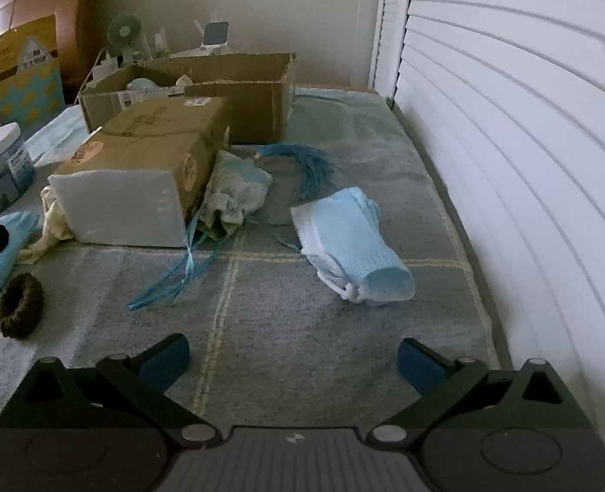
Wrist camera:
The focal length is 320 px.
Say the depth of the white shutter wall located at column 523, row 140. I need it in centimeters. A rough figure will do.
16 centimeters.
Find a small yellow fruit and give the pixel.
I can't spot any small yellow fruit.
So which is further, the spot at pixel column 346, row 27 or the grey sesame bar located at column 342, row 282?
This photo doesn't show any grey sesame bar.
